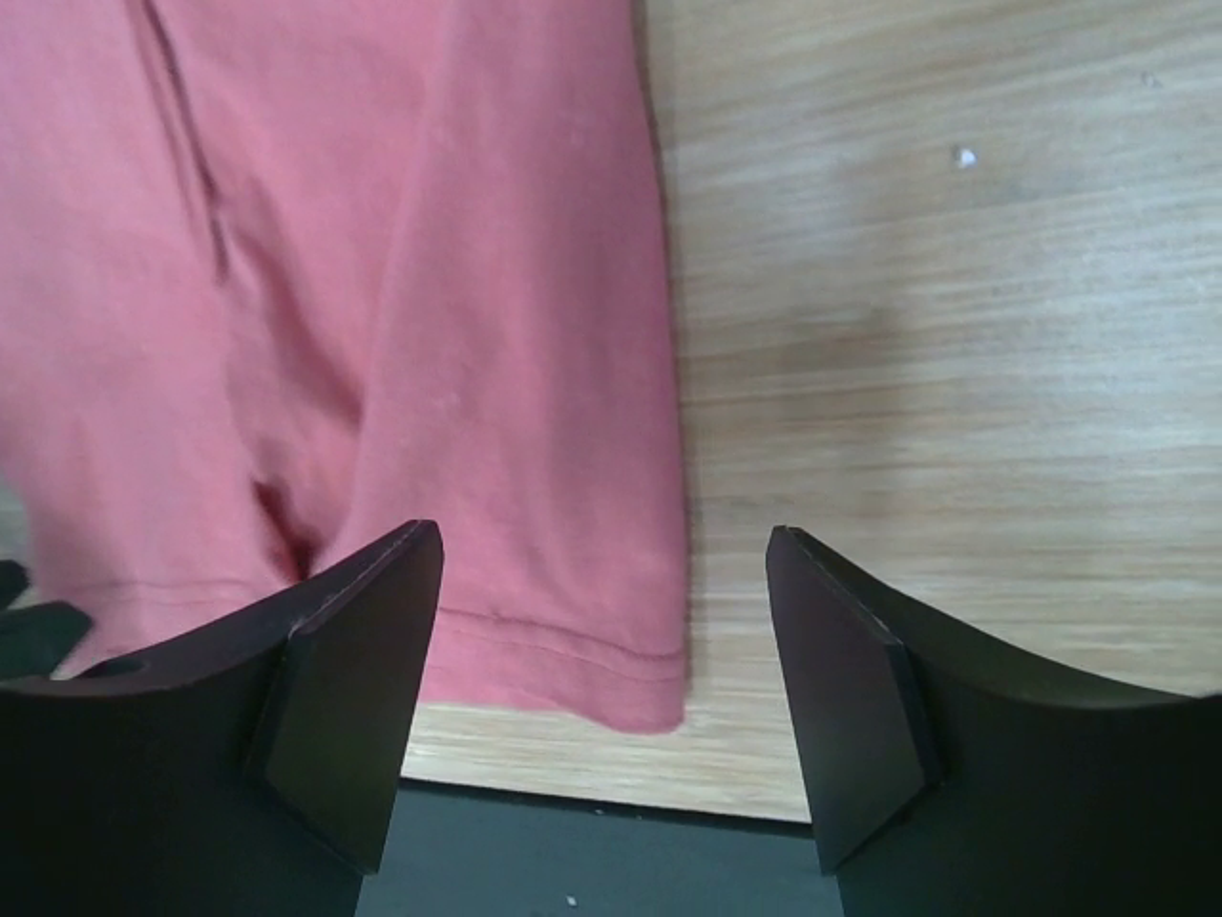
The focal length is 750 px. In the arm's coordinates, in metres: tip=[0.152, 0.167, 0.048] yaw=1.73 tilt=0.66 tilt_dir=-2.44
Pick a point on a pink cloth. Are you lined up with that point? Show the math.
Pink cloth: pixel (333, 266)
Where the gripper would land if lowered vertically: (656, 490)
Offset right in the image: about -0.087 m
Offset up in the image: about 0.050 m
Image right, in the arm's axes = (cos(yaw), sin(yaw)) = (cos(1.73), sin(1.73)) = (-0.159, 0.987)
Image up, in the arm's axes = (-sin(yaw), cos(yaw)) = (-0.987, -0.159)
Move = offset right * image right + offset up * image up = -0.087 * (-0.159, 0.987) + 0.050 * (-0.987, -0.159) = (-0.036, -0.094) m
New position = tip + move = (0.152, 0.167) + (-0.036, -0.094) = (0.116, 0.073) m
Distance to move = sqrt((-0.036)^2 + (-0.094)^2) = 0.101 m
Lined up (within 0.02 m)? 0.101 >= 0.02, so no
